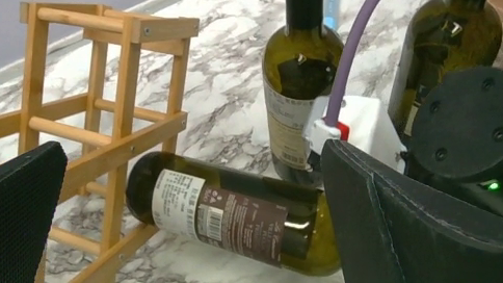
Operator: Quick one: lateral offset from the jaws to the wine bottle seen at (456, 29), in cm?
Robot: Compared with the fingertips, the wine bottle seen at (456, 29) sits off to the side by 20.3 centimetres right.
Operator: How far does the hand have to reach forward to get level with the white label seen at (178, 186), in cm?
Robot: Along the tool axis, the white label seen at (178, 186) sits beyond the tool tip by 11.7 centimetres.
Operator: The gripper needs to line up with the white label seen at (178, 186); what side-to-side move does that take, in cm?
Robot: Seen from the wrist camera, the white label seen at (178, 186) is offset from the fingertips by 2.4 centimetres left.
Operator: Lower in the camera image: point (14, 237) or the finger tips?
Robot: In the camera image, point (14, 237) appears lower than the finger tips.
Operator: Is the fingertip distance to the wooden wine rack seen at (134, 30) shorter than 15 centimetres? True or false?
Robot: false
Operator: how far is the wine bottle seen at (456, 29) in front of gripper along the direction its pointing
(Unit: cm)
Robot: The forward distance from the fingertips along the gripper's pointing direction to the wine bottle seen at (456, 29) is 18.6 centimetres.
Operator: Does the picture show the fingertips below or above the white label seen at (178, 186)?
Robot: The fingertips appear above the white label seen at (178, 186) in the picture.
